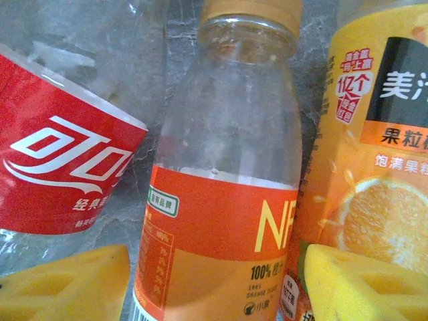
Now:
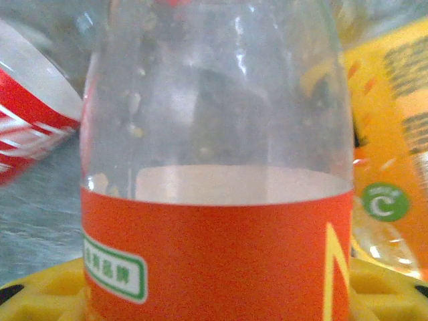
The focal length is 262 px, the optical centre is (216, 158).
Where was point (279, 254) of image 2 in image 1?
moved
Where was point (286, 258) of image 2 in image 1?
moved
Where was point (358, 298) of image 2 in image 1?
moved
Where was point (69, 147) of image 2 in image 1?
hidden
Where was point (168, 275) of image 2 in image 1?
moved
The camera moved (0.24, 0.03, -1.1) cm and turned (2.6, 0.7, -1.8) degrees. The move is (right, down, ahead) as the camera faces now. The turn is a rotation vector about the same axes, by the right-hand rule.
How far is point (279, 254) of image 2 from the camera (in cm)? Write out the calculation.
Match in image 1: it moved, so can't triangulate
Estimated depth ≈ 4.7 cm
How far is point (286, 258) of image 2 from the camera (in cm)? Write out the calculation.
Match in image 1: it moved, so can't triangulate
Estimated depth ≈ 4.7 cm
